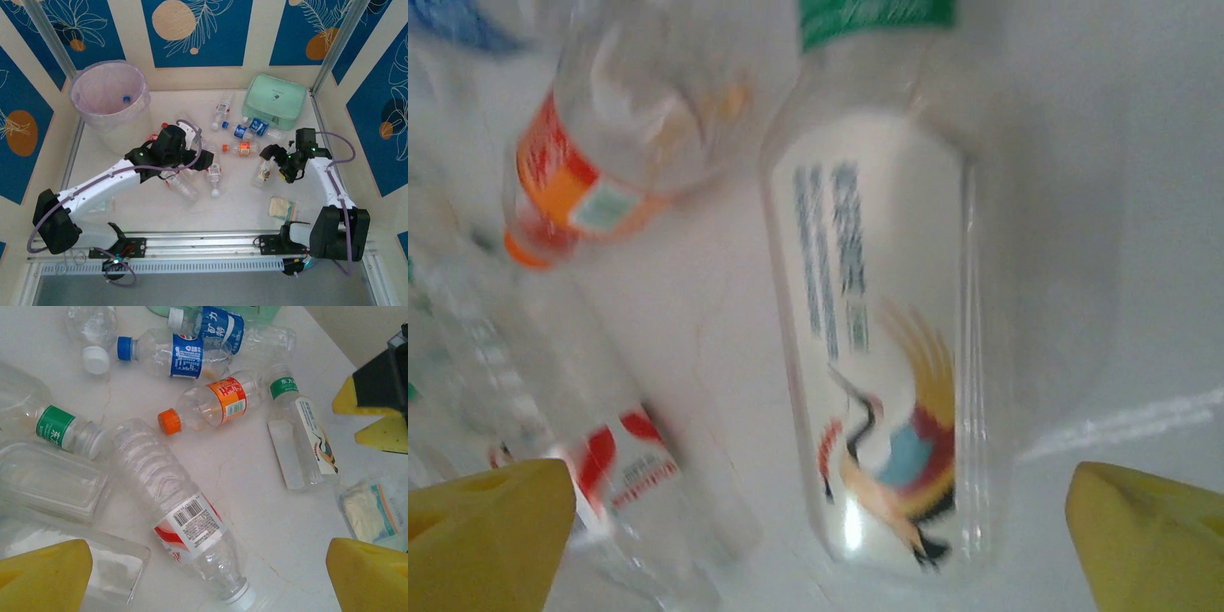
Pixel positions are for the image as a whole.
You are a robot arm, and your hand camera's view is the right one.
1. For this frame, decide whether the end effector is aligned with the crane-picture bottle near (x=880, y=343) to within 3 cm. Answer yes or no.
yes
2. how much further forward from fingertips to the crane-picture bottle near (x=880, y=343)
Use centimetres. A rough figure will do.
3
